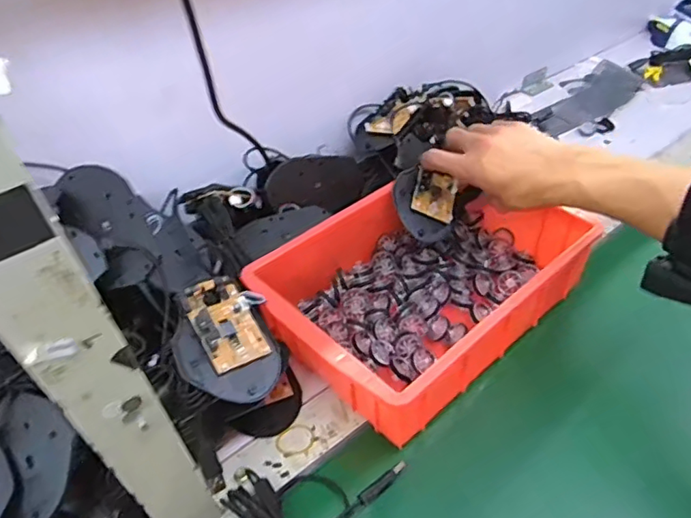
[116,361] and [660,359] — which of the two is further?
[660,359]

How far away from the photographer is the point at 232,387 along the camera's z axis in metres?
0.416

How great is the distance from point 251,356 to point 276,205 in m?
0.208

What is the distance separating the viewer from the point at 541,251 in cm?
56.6

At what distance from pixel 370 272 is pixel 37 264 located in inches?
14.88

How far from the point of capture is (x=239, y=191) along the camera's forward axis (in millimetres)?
549

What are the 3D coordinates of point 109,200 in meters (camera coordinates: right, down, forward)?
(-0.185, -0.045, 0.451)

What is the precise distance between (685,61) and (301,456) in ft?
2.971

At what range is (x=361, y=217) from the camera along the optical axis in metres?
0.580

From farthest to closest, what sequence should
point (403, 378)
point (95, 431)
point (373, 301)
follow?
1. point (373, 301)
2. point (403, 378)
3. point (95, 431)

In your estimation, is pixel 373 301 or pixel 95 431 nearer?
pixel 95 431

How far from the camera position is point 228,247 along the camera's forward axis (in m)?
0.507

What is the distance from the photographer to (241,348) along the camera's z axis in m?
0.429

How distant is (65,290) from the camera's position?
9.18 inches

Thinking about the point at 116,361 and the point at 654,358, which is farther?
the point at 654,358

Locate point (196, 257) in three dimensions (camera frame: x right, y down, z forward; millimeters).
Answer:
(-127, 0, 484)

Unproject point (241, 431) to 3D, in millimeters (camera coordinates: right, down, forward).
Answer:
(-88, 147, 461)

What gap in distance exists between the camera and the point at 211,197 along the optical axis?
0.517m

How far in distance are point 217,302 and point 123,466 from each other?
16.4 cm

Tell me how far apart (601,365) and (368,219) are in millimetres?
278

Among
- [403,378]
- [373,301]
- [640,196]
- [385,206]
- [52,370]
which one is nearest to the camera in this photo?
[52,370]

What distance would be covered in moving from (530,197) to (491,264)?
0.359ft

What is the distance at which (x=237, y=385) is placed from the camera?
41.8cm
